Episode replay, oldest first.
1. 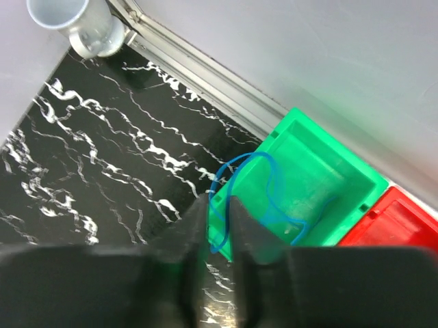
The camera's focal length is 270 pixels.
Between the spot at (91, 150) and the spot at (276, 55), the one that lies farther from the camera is the spot at (91, 150).
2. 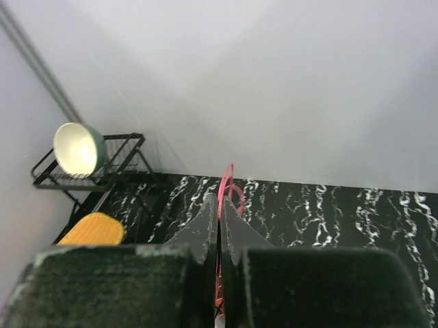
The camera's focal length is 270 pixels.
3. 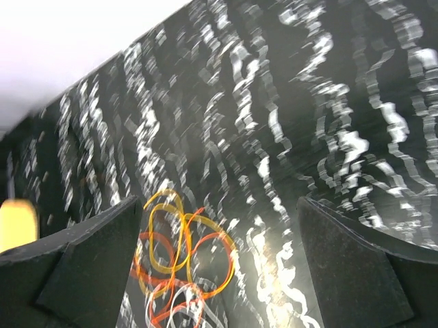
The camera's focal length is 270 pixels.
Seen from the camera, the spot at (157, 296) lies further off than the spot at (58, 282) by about 40.6 centimeters.
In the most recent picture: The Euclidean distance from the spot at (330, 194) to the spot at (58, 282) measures 34.2 centimeters.
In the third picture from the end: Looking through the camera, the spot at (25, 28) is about 35.3 centimeters away.
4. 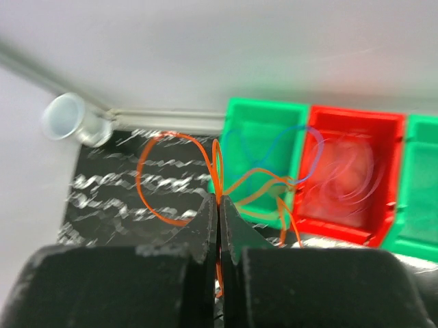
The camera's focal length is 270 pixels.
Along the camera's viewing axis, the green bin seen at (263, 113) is 42.2 centimeters out.
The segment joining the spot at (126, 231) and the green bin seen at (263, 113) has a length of 33.3 centimeters.
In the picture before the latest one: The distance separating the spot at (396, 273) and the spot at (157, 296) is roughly 49.0 centimeters.
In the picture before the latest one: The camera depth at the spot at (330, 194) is 35.7 centimeters.
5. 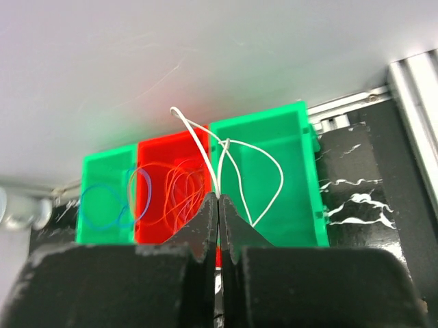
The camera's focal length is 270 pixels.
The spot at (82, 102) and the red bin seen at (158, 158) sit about 12.5 centimeters from each other.
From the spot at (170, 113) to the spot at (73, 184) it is 37.9 centimeters.
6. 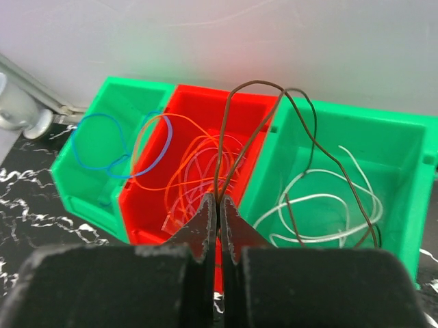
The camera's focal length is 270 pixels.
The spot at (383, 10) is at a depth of 18.5 centimeters.
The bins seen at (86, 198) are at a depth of 35.6 centimeters.
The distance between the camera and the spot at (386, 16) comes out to 18.8 centimeters.
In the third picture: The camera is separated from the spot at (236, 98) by 43.5 centimeters.
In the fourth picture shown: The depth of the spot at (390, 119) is 34.5 centimeters.
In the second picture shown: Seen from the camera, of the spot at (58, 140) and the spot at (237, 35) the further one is the spot at (58, 140).
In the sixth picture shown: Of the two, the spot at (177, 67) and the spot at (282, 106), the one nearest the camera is the spot at (282, 106).
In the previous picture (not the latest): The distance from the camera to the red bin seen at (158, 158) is 40.0 centimeters.
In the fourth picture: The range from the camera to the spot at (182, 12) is 28.3 centimeters.
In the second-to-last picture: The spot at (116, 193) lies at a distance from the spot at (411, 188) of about 44.1 centimeters.
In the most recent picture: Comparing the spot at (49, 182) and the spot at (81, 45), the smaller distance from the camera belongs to the spot at (81, 45).
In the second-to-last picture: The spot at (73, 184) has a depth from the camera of 62.1 centimeters.
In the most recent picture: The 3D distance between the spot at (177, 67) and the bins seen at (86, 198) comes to 21.0 centimeters.
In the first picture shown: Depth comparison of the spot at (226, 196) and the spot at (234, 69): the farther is the spot at (234, 69).
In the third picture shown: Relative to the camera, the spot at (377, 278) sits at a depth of 7.3 centimeters.
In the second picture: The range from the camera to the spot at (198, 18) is 54.6 centimeters.
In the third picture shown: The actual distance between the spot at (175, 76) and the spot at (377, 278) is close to 48.7 centimeters.
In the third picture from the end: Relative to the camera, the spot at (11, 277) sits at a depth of 3.2 centimeters.
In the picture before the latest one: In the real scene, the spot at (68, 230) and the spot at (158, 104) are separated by 36.3 centimeters, point to point.
